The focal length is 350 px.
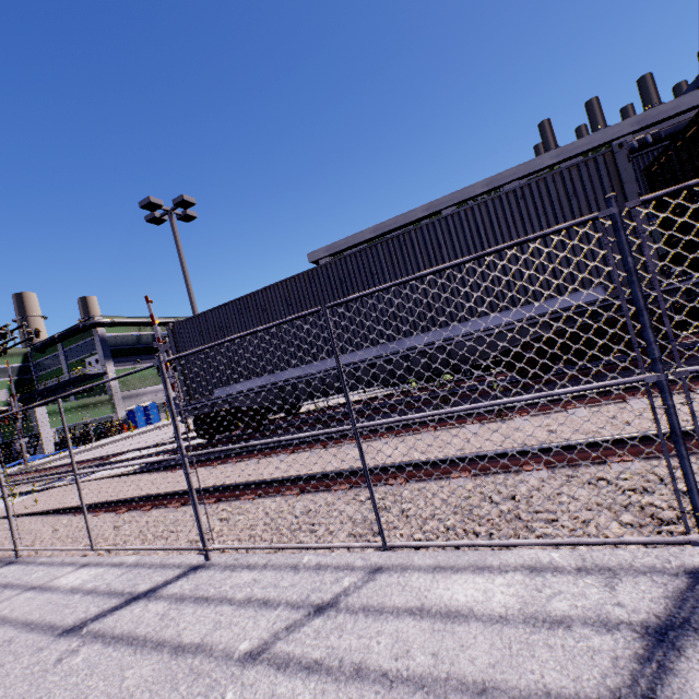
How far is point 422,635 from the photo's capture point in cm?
210

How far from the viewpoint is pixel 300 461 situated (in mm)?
6285

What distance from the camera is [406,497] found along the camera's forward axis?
3.66 metres

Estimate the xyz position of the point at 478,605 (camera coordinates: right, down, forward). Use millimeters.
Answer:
(819, 1620, 2211)

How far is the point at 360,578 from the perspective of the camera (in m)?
2.79

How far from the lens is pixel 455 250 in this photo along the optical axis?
7.62m

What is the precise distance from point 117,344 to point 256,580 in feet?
171

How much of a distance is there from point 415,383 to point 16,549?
11.8 m

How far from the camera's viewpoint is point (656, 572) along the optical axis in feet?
6.91

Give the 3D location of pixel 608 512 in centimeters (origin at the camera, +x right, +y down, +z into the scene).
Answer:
(195, 123, 263)

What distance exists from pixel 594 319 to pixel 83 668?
327 inches

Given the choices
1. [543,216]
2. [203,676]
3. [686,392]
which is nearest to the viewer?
[686,392]

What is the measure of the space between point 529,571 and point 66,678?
339 centimetres

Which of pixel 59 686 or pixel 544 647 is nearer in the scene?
pixel 544 647

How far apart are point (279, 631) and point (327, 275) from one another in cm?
757

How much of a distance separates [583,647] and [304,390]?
26.2 ft

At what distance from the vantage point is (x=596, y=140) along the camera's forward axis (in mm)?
20125

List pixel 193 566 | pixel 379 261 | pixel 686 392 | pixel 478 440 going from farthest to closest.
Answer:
pixel 379 261 → pixel 478 440 → pixel 193 566 → pixel 686 392

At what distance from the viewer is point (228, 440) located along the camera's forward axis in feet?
35.2

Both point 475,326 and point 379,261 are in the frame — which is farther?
point 379,261

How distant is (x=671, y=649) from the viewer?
1656 millimetres

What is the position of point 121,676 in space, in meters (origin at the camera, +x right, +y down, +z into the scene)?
(-1.56, 2.25, 2.40)

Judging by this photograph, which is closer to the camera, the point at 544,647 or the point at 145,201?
the point at 544,647
